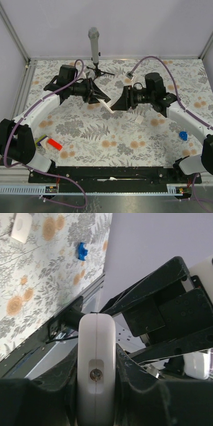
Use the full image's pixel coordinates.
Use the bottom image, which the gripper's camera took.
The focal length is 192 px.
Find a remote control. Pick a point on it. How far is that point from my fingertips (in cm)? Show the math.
Where the fingertips would meet: at (99, 345), depth ≈ 14.9 cm
Remote control: at (96, 341), depth ≈ 8.0 cm
Ahead = object depth − fingertip depth = 8.0 − 14.9 = -6.9 cm
Right of the fingertips ≈ 0.0 cm
Down from the fingertips ≈ -1.0 cm
Total distance = √(ahead² + right² + down²) = √((-6.9)² + 0.0² + (-1.0)²) = 7.0 cm
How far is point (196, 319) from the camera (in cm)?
19.4
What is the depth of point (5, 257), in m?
0.32
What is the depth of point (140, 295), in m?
0.20
